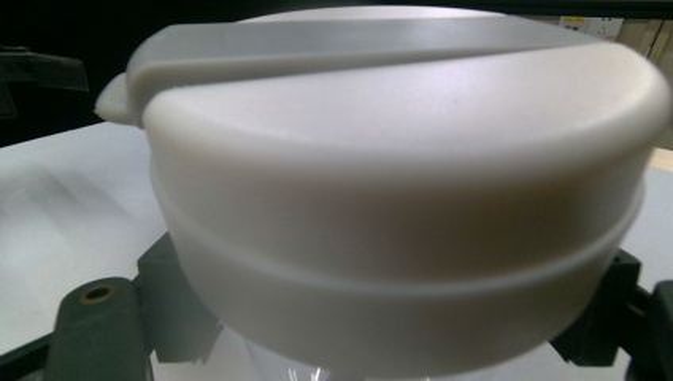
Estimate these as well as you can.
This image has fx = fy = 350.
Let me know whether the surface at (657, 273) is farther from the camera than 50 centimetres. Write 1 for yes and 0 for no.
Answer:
0
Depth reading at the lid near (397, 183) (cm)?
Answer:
About 4.6 centimetres
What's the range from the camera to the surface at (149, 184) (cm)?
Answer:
About 31.8 centimetres
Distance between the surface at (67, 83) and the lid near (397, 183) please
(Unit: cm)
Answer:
About 33.3 centimetres
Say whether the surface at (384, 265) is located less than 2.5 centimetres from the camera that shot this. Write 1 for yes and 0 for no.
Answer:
0
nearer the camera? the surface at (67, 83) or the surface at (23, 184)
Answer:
The surface at (67, 83)
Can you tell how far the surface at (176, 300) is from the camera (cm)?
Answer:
About 6.9 centimetres
